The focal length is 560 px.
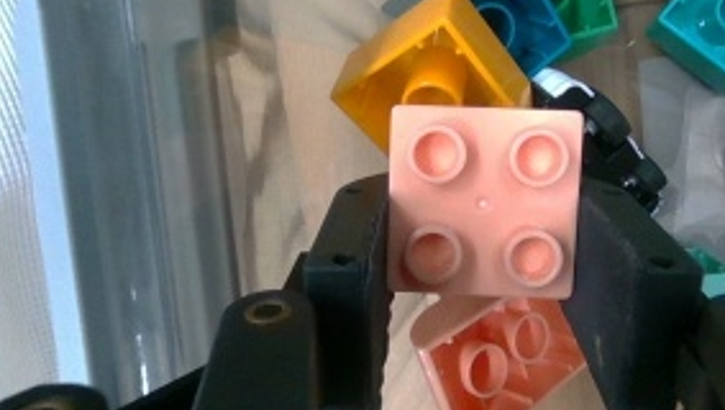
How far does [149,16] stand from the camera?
0.08 meters

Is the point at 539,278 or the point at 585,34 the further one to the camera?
the point at 585,34

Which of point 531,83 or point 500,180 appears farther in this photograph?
point 531,83

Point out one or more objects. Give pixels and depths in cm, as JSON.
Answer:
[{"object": "yellow hollow brick", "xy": [426, 70], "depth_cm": 9.3}, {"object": "pale pink four-stud plastic brick", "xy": [485, 201], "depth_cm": 9.5}, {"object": "orange brick", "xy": [495, 375], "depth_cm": 14.0}]

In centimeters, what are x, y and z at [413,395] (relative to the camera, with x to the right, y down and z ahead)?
(1.9, 6.9, 20.0)

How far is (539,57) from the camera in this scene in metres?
0.14

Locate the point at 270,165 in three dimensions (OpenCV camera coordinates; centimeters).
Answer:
(-3.3, -1.5, 20.7)

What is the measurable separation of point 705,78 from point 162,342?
156mm

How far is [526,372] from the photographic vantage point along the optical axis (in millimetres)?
141

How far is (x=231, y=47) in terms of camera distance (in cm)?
9.6

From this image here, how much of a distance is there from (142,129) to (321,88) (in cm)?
11.8

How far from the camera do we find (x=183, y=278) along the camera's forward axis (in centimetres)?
8.9

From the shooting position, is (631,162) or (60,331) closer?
(60,331)

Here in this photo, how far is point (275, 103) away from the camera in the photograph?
0.669ft

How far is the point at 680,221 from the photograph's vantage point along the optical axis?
6.56 inches

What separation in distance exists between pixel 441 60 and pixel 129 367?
72 mm

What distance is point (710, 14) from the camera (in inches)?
5.51

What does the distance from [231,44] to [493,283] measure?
0.200 ft
